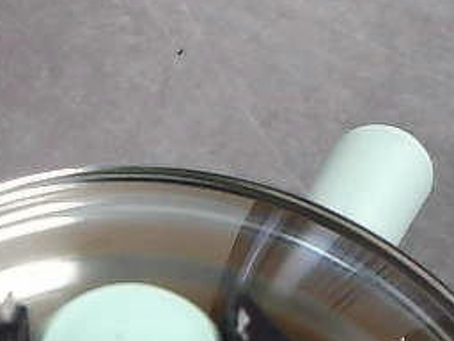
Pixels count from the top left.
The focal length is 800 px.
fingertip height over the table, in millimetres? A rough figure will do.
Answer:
I'd estimate 186 mm.
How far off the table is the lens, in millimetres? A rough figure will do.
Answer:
It's 291 mm up.
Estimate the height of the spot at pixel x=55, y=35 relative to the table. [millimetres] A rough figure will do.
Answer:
Its height is 0 mm.
